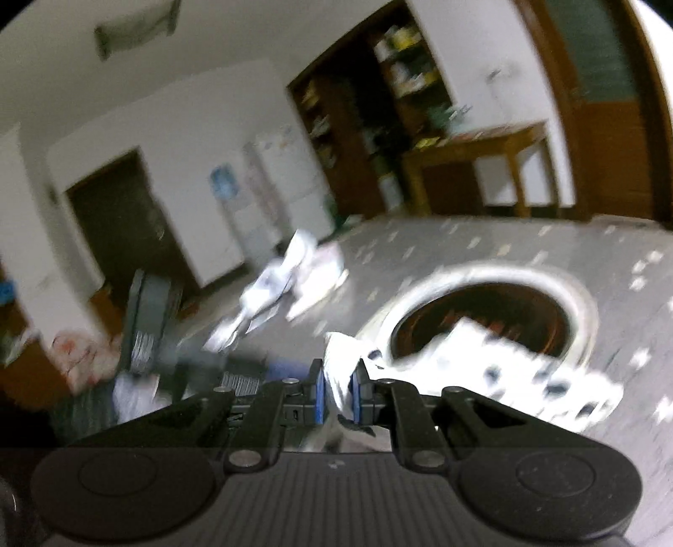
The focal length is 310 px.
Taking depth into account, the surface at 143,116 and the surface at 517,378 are 4.04 meters apart.
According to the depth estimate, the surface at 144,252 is 3.06 meters from the camera.
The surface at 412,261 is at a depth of 0.60 meters.
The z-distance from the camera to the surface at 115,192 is 2.72 meters.
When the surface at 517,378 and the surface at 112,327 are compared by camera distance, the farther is the surface at 112,327.
